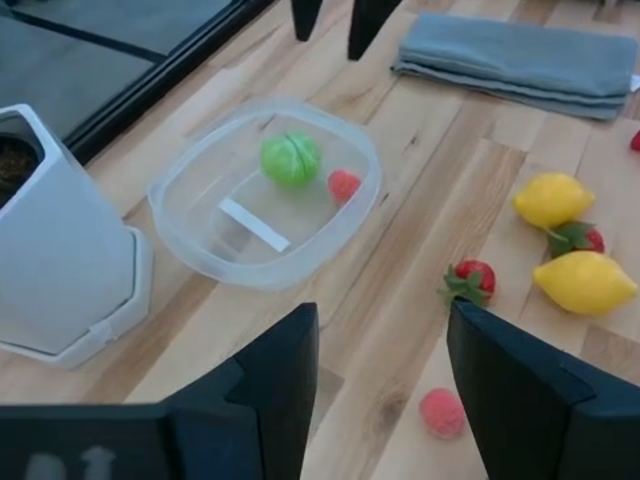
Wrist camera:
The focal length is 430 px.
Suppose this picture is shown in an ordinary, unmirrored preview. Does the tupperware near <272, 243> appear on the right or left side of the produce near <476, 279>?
left
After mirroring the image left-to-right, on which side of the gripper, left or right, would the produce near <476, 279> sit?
left
